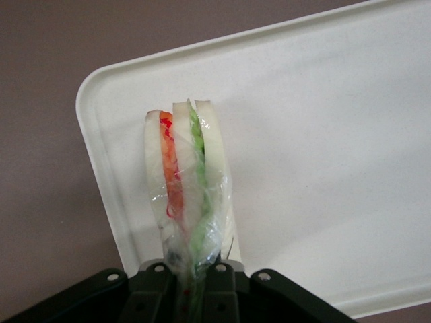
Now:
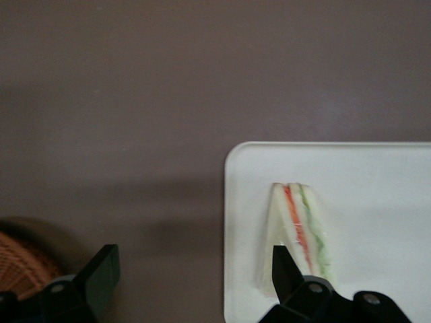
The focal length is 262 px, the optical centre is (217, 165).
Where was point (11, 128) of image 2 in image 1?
out of view
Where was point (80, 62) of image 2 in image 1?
out of view
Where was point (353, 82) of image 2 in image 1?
out of view
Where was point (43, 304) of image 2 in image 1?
on the gripper
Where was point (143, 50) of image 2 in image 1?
out of view
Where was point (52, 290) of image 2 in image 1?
on the gripper
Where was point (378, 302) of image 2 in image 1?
on the gripper
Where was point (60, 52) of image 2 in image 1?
out of view
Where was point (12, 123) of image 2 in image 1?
out of view
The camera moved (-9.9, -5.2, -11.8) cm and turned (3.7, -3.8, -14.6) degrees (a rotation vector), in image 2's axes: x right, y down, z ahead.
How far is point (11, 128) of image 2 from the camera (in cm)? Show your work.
Match in image 1: out of view, so can't triangulate
Depth: about 37.5 cm
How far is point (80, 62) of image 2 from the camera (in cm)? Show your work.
Match in image 1: out of view, so can't triangulate
Depth: about 36.1 cm
